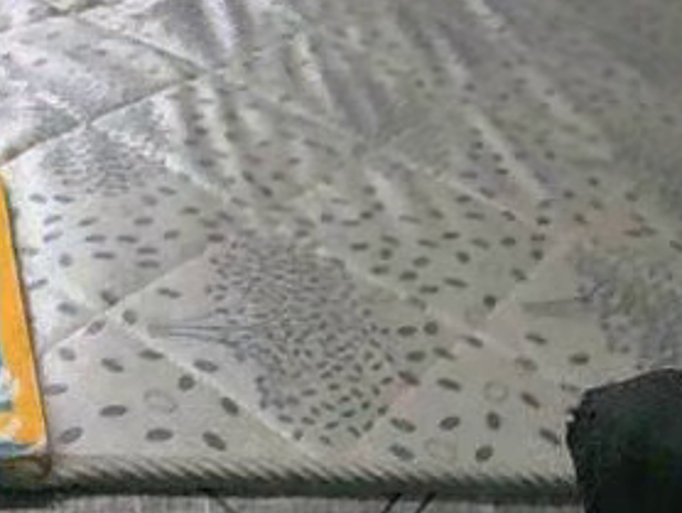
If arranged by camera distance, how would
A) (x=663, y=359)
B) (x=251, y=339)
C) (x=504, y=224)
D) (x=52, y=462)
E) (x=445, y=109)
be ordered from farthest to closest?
1. (x=445, y=109)
2. (x=504, y=224)
3. (x=663, y=359)
4. (x=251, y=339)
5. (x=52, y=462)

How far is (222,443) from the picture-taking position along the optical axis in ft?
1.070

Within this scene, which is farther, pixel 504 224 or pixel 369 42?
pixel 369 42

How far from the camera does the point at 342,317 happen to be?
0.395 meters

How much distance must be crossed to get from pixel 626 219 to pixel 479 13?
0.245 meters

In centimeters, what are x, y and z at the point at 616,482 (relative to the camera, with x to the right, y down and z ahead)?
(2.5, 2.1, 9.5)

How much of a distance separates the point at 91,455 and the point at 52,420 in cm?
1.9

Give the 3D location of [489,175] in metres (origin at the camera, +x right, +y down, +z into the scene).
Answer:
(0.071, -0.039, 0.519)

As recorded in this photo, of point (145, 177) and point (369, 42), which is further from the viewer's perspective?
point (369, 42)

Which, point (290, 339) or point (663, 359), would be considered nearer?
point (290, 339)

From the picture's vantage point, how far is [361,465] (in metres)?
0.331

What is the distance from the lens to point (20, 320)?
34.3cm

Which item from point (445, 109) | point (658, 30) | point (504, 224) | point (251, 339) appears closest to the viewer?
point (251, 339)

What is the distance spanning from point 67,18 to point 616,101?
326mm

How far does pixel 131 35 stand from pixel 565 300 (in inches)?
10.99

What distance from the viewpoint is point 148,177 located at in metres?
0.443

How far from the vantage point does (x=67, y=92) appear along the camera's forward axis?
1.609 ft

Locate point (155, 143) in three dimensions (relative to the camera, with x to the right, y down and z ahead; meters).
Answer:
(-0.087, -0.053, 0.468)

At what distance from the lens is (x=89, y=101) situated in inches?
19.15

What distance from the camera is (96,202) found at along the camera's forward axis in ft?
1.373

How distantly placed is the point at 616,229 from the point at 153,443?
276 mm

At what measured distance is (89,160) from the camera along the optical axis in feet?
1.455

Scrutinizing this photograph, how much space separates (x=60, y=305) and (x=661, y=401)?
0.300 meters
